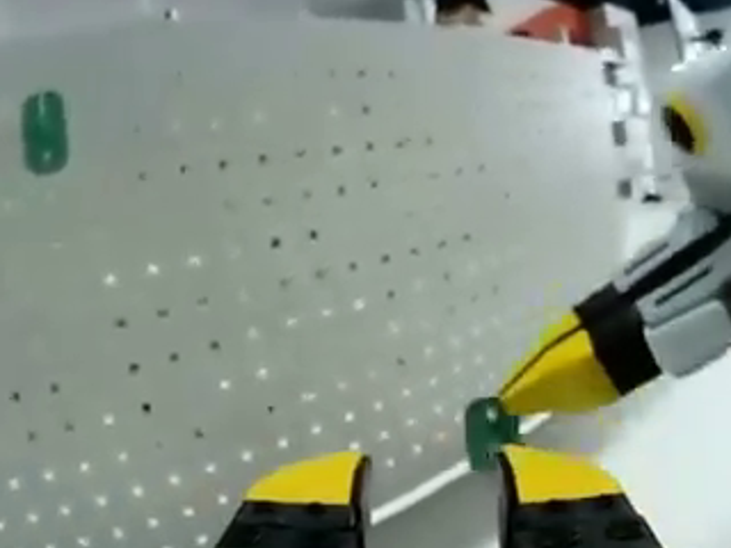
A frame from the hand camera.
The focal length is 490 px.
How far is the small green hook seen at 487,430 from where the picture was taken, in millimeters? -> Close to 193 millimeters.
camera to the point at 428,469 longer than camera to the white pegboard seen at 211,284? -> Yes
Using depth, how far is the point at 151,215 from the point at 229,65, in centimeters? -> About 9.9 centimeters.
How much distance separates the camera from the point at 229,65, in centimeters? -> 26.4 centimeters, roughly.
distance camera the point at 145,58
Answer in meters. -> It's roughly 0.237 meters from the lens.
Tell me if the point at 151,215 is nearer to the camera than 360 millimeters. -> Yes
